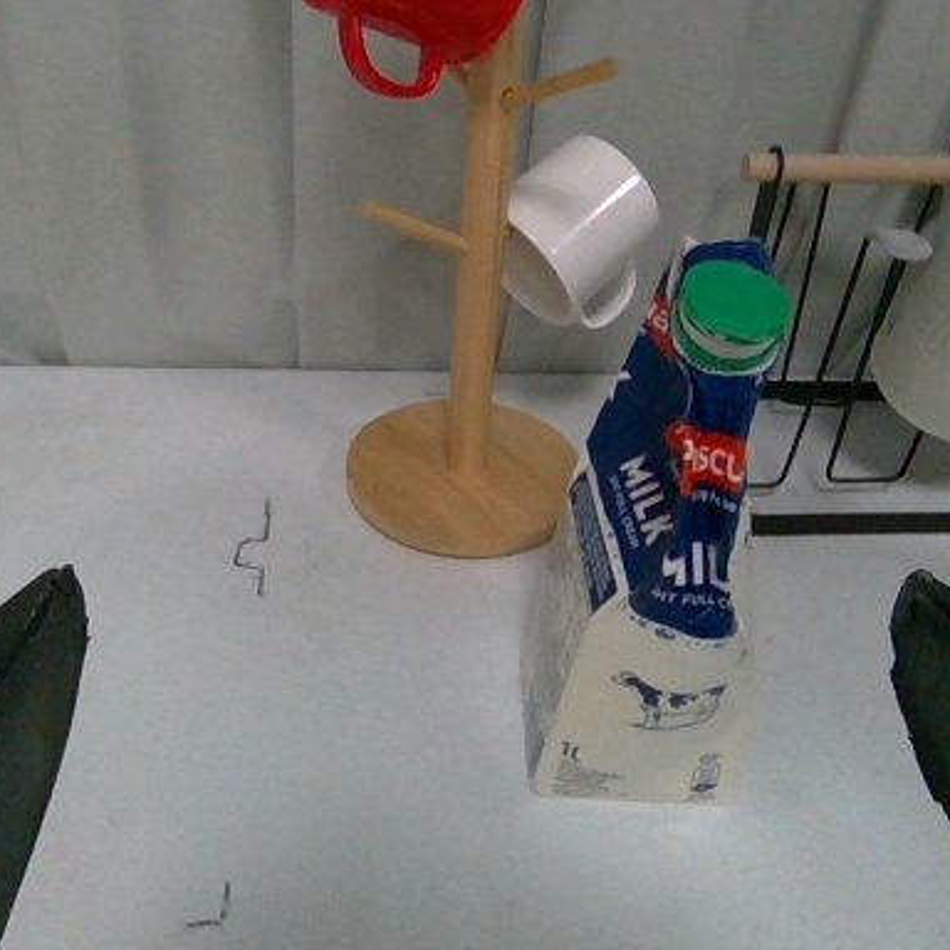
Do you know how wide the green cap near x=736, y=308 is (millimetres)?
30 millimetres.
